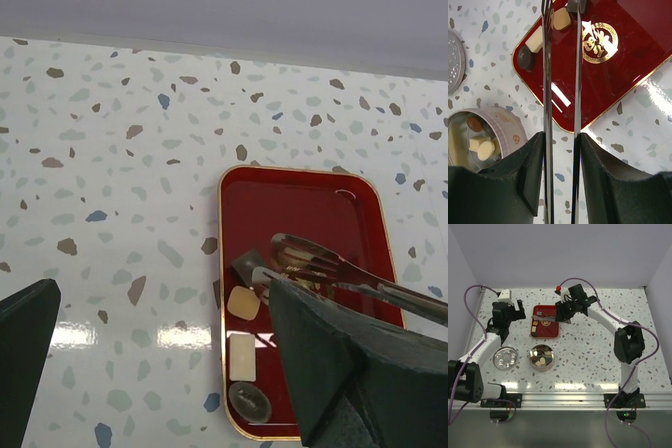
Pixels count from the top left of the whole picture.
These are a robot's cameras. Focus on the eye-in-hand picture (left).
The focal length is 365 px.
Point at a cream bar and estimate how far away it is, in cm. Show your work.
Pixel: (242, 358)
Opposite edges: (242, 333), (242, 381)
Size in pixels = 381 - 333 = 48 px
Actual size ≈ 3.7 cm
Distance = focal length · actual size / size in pixels = 365 · 3.7 / 48 = 28.1 cm
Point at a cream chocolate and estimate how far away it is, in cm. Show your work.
Pixel: (243, 301)
Opposite edges: (228, 298), (258, 308)
Size in pixels = √((258 - 228)² + (308 - 298)²) = 32 px
Actual size ≈ 2.8 cm
Distance = focal length · actual size / size in pixels = 365 · 2.8 / 32 = 31.9 cm
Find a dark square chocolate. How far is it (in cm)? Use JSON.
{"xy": [245, 264], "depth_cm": 32.3}
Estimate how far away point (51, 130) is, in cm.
37.1
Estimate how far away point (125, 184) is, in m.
0.359
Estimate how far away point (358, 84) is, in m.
0.449
